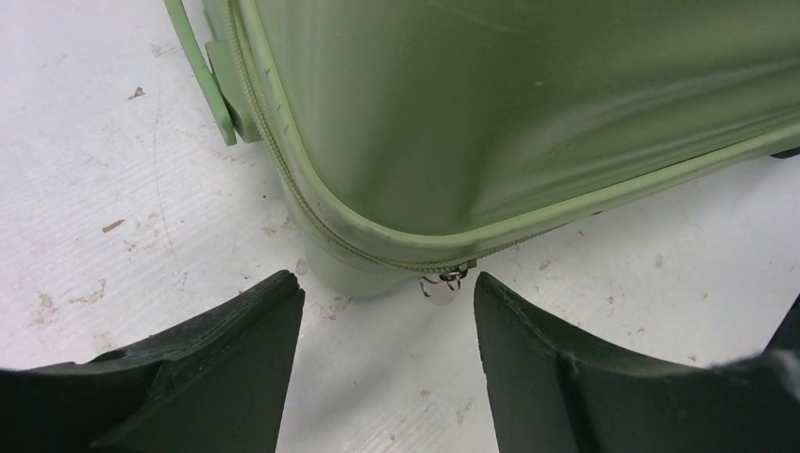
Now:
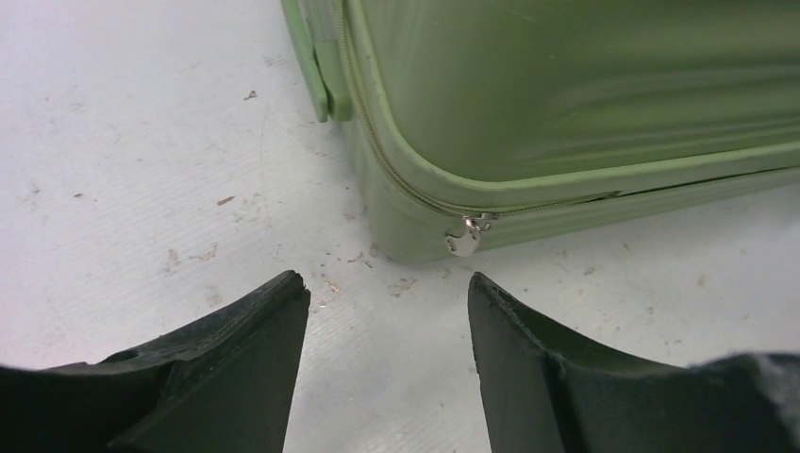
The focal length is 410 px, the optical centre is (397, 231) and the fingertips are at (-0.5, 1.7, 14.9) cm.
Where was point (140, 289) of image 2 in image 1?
[4, 349]
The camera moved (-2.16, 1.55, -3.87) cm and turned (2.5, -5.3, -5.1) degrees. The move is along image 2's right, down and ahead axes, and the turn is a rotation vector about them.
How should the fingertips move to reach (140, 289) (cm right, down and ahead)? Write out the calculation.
Match in image 1: (4, 349)
Lens distortion: small
Corrected for the turn = (4, 349) rotated by (-2.5, 5.3, 5.1) degrees = (58, 327)
Disparity in x = 58 - 140 = -82 px
Pixels from centre = 58 - 397 = -339 px
Depth = (focal length * move right - pixels from centre * move ahead) / disparity = (410 * (-2.16) - (-339) * (-3.87)) / (-82) = (-885.6 - 1311.93) / (-82) = -2197.53 / (-82) = 26.8 cm
Right of the camera: about -17.1 cm
Down from the camera: about 3.8 cm
Offset = (right, down, depth) - fingertips = (-17.1, 3.8, 26.8) - (-0.5, 1.7, 14.9) = (-16.6, 2.1, 11.9) cm
Would the fingertips close on that exact spot? no
